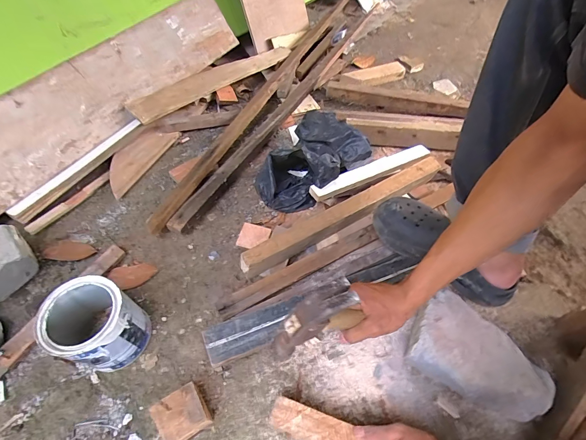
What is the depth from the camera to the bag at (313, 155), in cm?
73.2
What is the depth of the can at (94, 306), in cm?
49.3
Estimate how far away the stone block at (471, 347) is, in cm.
51.9
